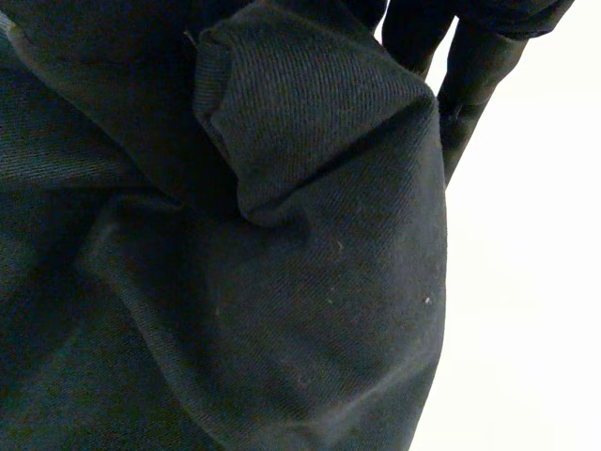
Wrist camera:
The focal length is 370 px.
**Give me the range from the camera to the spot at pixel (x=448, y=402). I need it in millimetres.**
Roughly 403 millimetres

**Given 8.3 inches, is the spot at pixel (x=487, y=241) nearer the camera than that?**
No

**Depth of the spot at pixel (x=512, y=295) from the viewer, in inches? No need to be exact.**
Roughly 18 inches

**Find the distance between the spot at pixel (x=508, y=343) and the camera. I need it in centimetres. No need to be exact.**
Roughly 43 centimetres

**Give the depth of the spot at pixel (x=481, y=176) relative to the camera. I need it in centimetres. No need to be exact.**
Roughly 54 centimetres

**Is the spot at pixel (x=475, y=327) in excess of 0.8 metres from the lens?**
No

